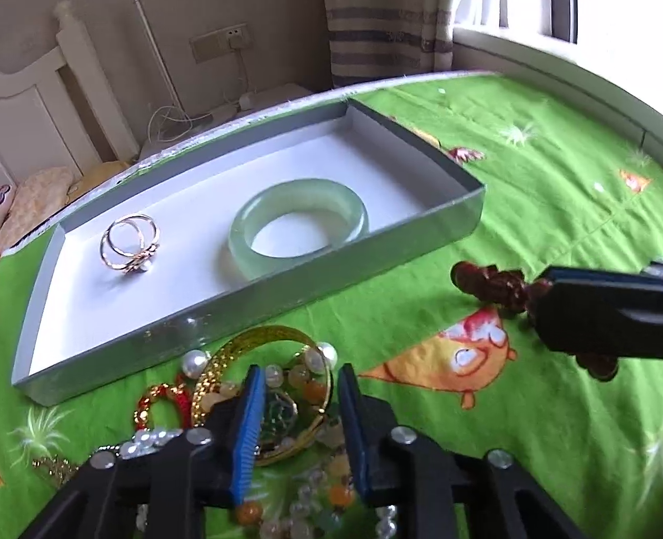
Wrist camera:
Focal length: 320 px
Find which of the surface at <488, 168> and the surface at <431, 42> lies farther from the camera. surface at <431, 42>
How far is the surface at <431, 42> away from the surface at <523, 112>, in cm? 30.3
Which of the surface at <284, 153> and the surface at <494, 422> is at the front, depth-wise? surface at <494, 422>
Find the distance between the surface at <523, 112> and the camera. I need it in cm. 29.9
